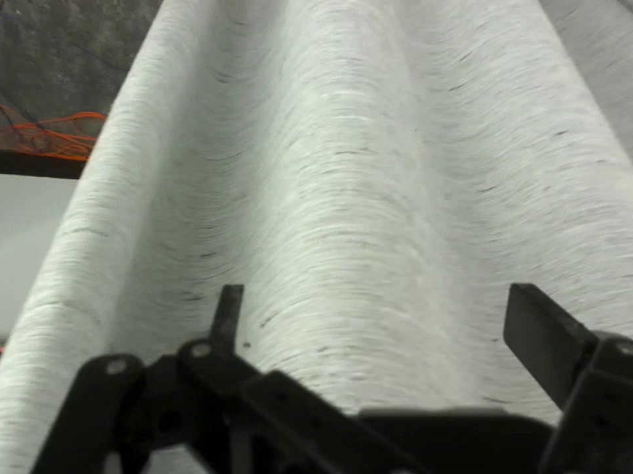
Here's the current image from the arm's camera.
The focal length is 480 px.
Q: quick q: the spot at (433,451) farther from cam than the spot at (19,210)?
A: No
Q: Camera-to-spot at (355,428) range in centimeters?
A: Somewhere near 8.3 centimeters.
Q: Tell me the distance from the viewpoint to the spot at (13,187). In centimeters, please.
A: Somewhere near 203.5 centimeters.
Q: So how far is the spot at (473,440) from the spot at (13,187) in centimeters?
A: approx 238.7 centimeters
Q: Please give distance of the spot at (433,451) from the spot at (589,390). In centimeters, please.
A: Just about 3.4 centimeters.
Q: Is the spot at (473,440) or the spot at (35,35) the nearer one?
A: Going with the spot at (473,440).
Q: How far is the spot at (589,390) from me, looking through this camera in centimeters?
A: It's 9.7 centimeters away.
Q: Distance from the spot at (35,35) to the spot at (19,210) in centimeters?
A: Close to 70.7 centimeters.
